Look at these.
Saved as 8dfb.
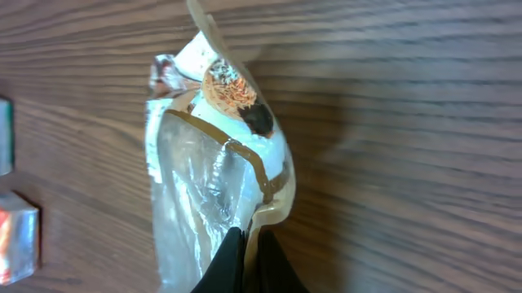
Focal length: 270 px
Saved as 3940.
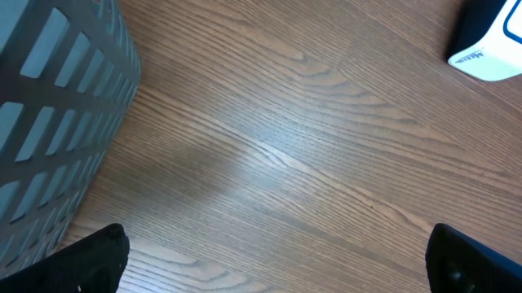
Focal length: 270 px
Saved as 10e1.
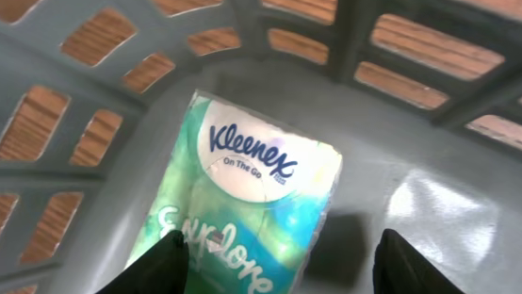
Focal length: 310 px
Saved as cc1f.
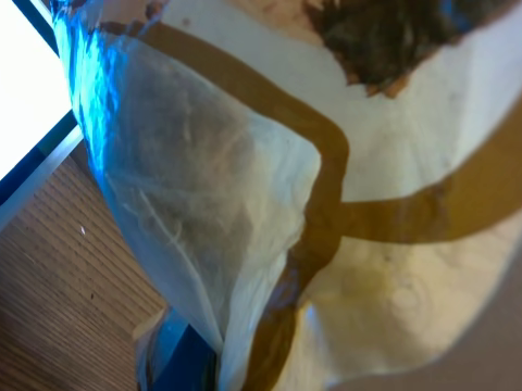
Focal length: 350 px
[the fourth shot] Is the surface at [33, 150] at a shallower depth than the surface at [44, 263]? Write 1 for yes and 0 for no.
1
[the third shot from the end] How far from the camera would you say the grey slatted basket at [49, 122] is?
The estimated depth of the grey slatted basket at [49, 122] from the camera is 0.131 m.
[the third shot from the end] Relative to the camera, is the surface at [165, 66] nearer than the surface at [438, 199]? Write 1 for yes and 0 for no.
1
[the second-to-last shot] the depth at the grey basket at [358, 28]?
The grey basket at [358, 28] lies at roughly 0.070 m from the camera.
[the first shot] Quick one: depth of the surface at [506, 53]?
By my estimate, the surface at [506, 53] is 0.113 m from the camera.
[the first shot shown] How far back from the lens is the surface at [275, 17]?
Seen from the camera, the surface at [275, 17] lies at a depth of 0.147 m.
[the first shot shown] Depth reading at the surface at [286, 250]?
Along the camera's viewing axis, the surface at [286, 250] is 0.165 m out.
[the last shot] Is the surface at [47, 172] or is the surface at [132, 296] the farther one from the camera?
Of the surface at [47, 172] and the surface at [132, 296], the one farther from the camera is the surface at [132, 296].
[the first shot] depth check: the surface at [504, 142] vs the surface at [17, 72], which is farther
Measured from the camera, the farther of the surface at [504, 142] and the surface at [17, 72] is the surface at [17, 72].
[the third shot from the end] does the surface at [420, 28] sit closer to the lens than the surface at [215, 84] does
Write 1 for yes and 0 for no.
0
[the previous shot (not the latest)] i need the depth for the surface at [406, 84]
Along the camera's viewing axis, the surface at [406, 84] is 0.093 m out.
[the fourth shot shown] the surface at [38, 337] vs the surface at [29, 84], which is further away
Between the surface at [38, 337] and the surface at [29, 84], the greater distance from the camera belongs to the surface at [38, 337].
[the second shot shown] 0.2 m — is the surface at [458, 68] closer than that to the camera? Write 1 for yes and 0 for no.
0
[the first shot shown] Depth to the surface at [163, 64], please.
The surface at [163, 64] appears at a camera distance of 0.174 m.
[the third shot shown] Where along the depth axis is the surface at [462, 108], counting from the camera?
The surface at [462, 108] appears at a camera distance of 0.081 m.
